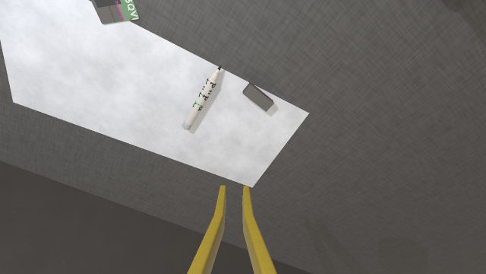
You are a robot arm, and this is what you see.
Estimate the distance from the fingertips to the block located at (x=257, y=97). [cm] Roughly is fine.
about 18 cm

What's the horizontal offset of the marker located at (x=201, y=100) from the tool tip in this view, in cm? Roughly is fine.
6 cm to the left

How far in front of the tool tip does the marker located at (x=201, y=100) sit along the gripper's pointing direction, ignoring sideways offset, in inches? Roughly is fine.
about 7 in

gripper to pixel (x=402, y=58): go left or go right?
right

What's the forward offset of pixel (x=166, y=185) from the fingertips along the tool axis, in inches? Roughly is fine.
about 8 in

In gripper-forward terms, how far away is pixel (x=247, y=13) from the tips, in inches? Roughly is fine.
about 7 in

